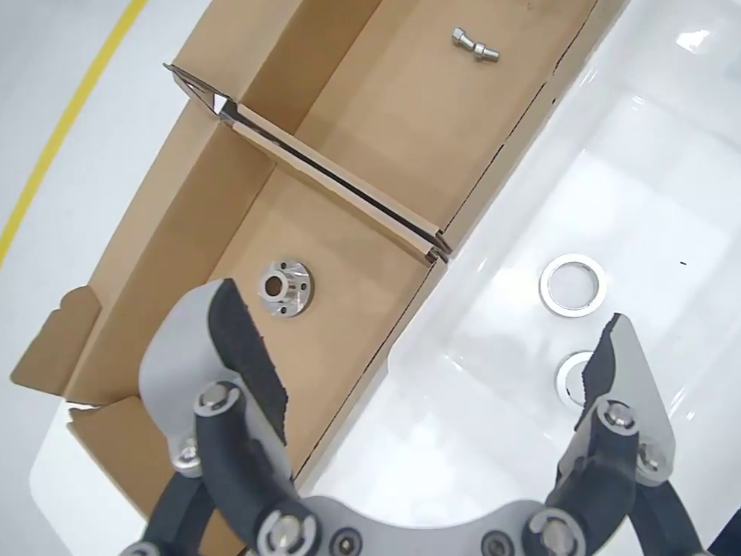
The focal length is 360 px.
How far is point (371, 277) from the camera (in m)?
0.322
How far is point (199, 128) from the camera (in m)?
0.455
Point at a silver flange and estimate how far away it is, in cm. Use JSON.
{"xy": [285, 284], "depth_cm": 31.8}
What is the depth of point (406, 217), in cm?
25.1
